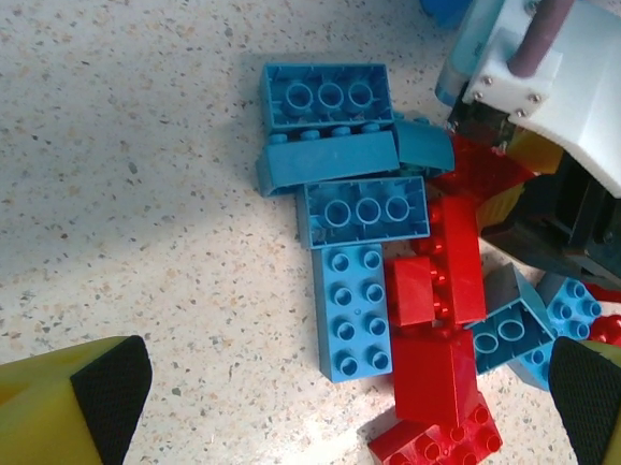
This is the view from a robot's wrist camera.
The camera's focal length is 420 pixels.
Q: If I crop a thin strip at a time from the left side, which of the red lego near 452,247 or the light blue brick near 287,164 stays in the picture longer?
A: The red lego
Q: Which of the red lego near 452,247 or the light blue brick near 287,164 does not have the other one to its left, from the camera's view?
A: The light blue brick
